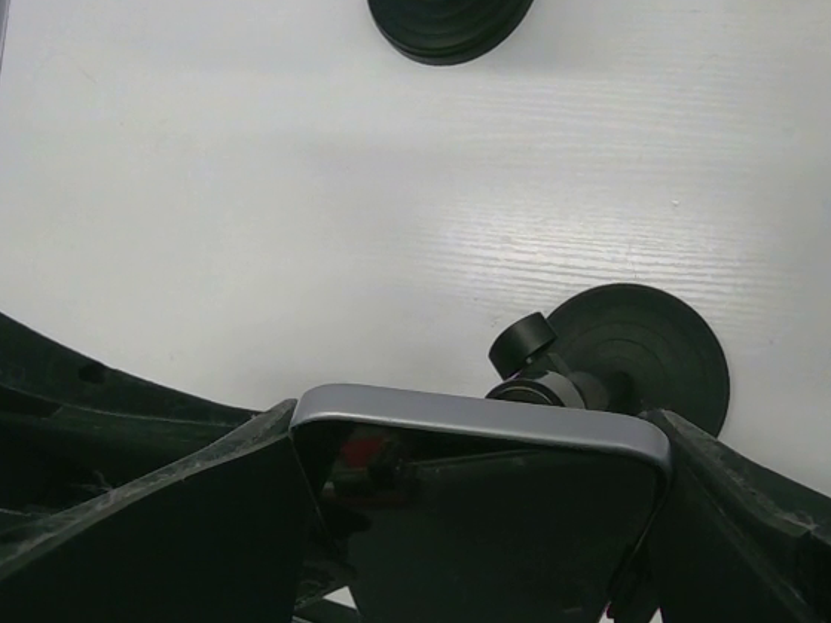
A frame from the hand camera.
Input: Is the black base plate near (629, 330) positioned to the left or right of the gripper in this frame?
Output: right
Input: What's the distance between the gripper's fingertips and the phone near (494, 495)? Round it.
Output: approximately 3 cm
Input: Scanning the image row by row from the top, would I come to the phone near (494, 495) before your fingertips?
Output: no
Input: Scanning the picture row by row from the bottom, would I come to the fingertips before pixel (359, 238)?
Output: yes
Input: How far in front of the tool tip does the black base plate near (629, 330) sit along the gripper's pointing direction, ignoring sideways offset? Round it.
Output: approximately 15 cm
